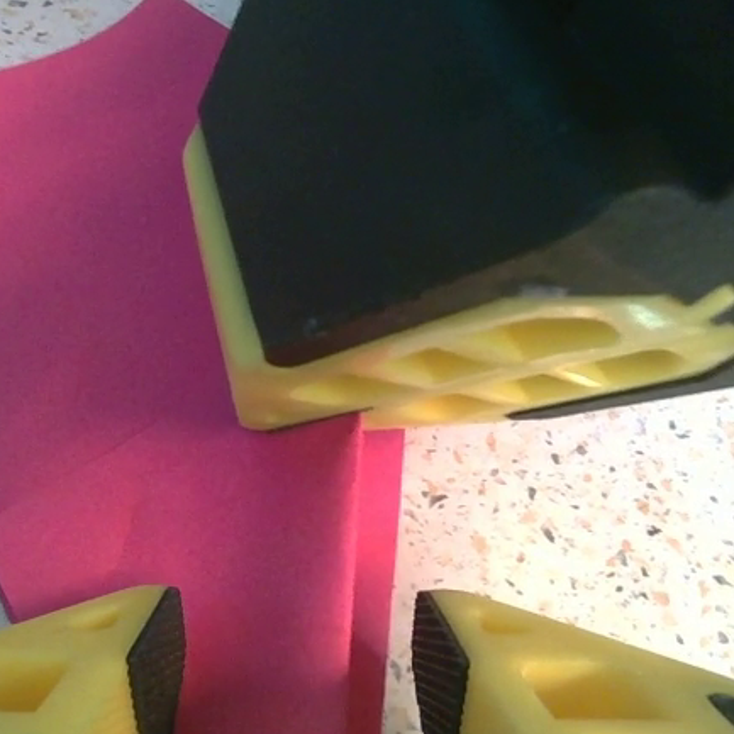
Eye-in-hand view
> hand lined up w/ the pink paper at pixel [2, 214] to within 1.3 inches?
No
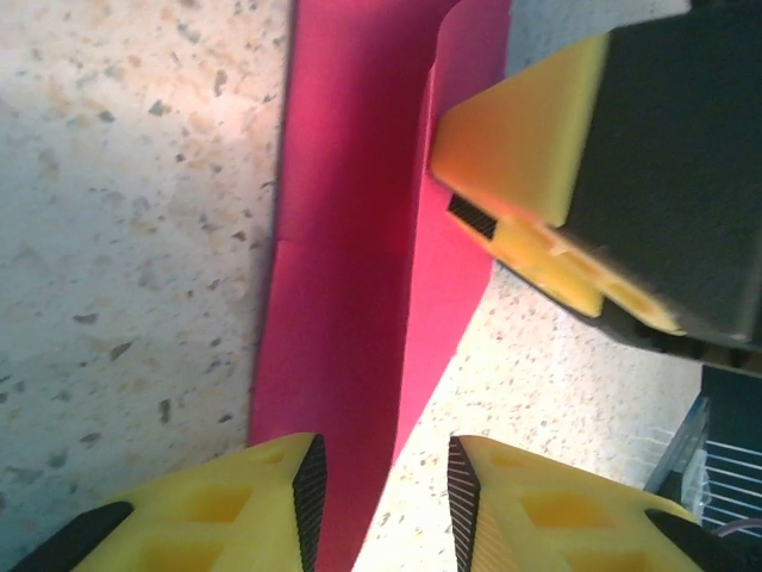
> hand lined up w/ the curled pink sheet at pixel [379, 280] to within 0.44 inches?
No
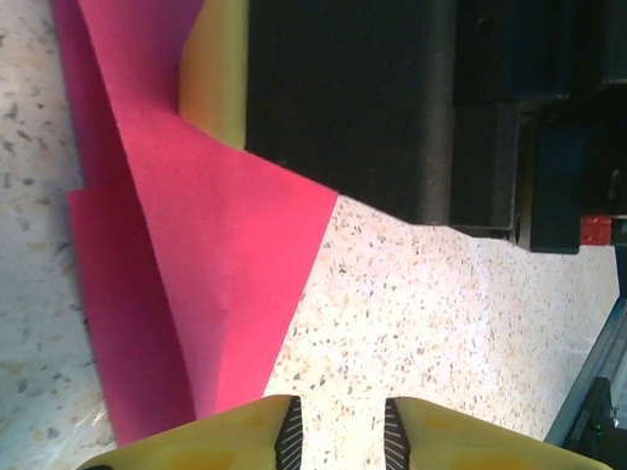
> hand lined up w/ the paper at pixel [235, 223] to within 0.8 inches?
No
